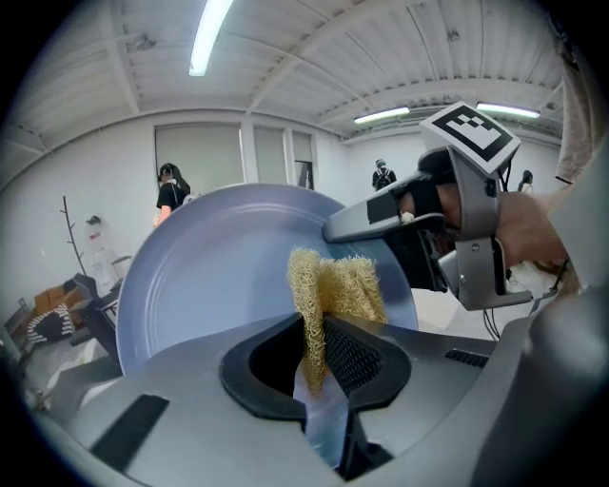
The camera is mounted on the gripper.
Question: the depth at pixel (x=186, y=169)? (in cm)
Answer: 184.1 centimetres

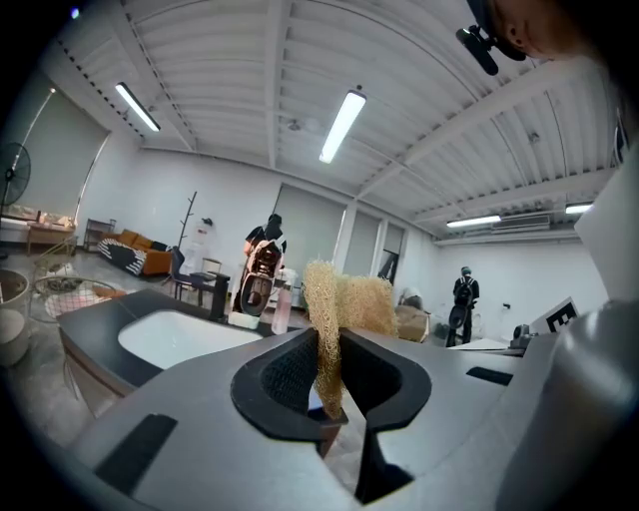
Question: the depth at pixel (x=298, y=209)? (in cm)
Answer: 322.1 centimetres

